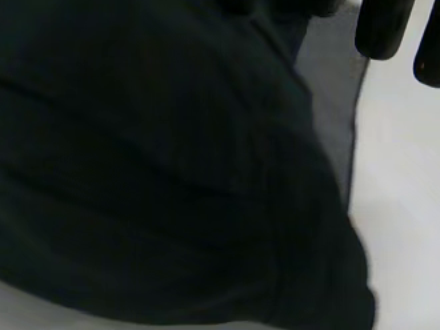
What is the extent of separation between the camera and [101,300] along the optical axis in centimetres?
15.7

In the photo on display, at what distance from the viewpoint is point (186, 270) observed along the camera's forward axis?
17.7 centimetres

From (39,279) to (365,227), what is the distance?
0.495 feet

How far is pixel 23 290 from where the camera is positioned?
14.7 centimetres

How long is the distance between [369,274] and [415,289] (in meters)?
0.028

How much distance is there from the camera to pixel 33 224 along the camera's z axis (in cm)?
16.1

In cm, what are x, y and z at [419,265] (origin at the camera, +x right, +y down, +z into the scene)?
(9.3, 4.7, 24.3)

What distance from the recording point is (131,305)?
0.526 ft

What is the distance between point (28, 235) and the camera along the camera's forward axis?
0.519ft

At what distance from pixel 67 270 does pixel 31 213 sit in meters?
0.022

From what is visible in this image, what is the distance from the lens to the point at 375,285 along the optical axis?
220mm

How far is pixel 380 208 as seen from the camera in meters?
0.258

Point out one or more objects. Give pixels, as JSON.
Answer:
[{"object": "garment", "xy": [153, 168]}]

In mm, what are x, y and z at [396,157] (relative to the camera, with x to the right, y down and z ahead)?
(100, -4, 298)
